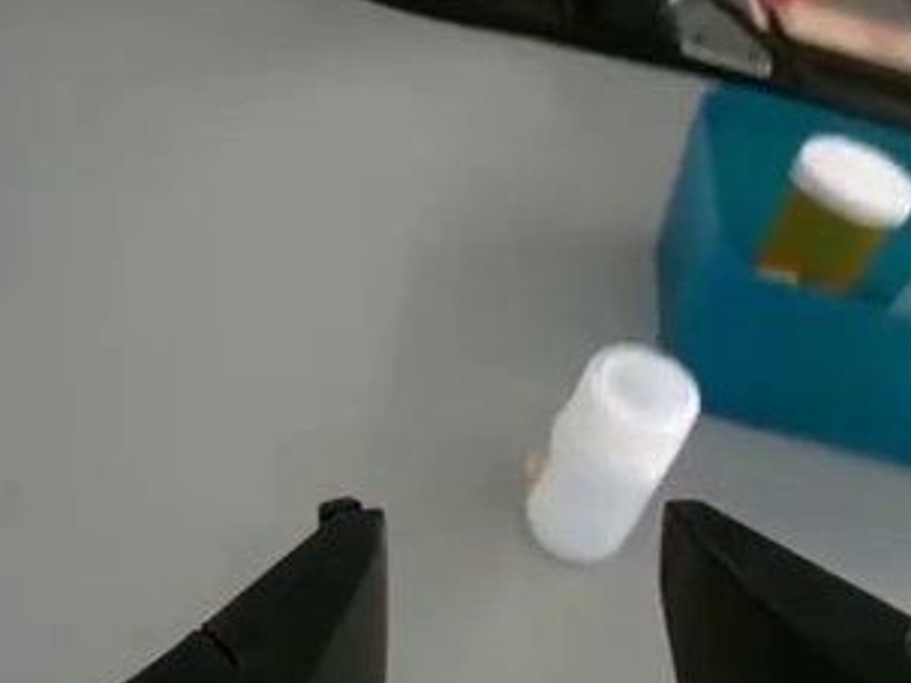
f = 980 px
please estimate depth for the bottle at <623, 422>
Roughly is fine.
Roughly 25 centimeters from the viewpoint.

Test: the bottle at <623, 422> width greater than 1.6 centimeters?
yes

